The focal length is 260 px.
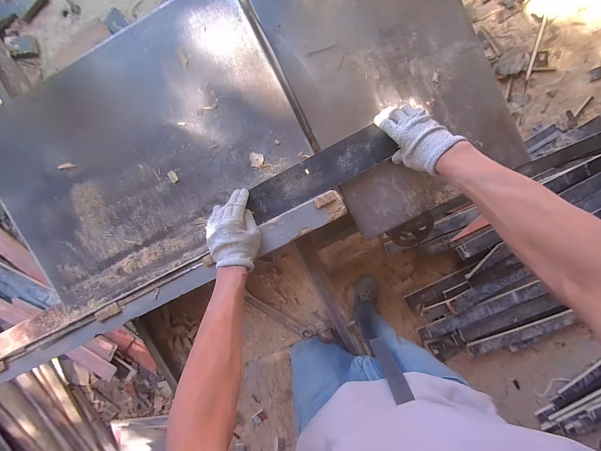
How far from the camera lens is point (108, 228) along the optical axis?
0.632m

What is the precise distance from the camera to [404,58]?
1.727ft

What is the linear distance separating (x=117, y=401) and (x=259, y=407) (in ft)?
2.938

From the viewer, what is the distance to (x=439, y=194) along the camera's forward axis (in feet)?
1.829

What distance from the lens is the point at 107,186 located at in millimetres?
614

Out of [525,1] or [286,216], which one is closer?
[286,216]

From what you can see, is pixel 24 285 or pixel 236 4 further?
pixel 24 285

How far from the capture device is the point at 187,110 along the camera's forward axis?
1.865 feet

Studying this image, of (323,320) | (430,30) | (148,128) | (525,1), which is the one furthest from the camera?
(525,1)

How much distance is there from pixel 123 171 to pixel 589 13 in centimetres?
182.7

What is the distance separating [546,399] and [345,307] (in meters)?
1.257

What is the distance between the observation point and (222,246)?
501 mm

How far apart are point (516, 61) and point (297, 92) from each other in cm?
119.0

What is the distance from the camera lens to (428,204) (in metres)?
0.567

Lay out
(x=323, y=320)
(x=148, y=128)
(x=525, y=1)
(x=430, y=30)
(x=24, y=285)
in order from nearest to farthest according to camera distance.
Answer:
(x=430, y=30) < (x=148, y=128) < (x=323, y=320) < (x=525, y=1) < (x=24, y=285)

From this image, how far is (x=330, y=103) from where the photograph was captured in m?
0.544

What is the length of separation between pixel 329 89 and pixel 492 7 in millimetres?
1150

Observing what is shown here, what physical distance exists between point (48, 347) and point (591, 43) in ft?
7.207

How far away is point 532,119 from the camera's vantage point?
1.175m

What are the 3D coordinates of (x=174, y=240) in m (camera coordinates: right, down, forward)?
(-0.303, 0.036, 0.621)

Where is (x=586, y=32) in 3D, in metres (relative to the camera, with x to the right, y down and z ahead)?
(1.209, -0.816, 1.086)

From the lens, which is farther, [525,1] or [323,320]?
[525,1]

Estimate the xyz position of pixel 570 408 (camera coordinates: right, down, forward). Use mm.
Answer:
(1479, 1002, 1406)
